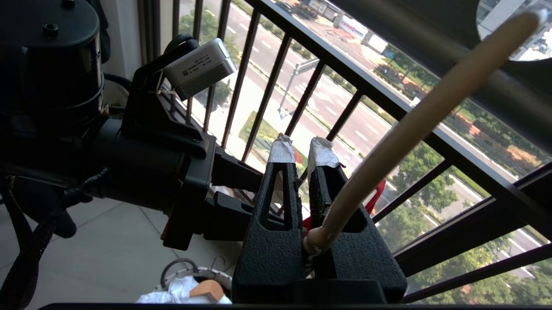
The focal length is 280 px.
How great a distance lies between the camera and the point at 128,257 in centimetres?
107.4

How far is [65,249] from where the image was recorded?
1075 mm

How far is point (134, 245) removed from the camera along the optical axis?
1097mm

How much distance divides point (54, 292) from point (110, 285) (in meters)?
0.181

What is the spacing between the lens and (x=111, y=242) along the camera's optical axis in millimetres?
1098

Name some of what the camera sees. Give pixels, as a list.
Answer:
- hanger (413, 129)

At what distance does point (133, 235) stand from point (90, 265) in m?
0.171

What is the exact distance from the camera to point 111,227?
1.126 m

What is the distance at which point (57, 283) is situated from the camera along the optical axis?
101.8cm

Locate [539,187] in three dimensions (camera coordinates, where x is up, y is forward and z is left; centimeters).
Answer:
(-5.8, 47.5, -46.8)

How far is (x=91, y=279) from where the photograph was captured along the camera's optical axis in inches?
40.55

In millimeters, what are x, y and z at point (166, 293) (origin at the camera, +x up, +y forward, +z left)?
(-400, 804, 297)

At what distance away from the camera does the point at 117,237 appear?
110.6 cm
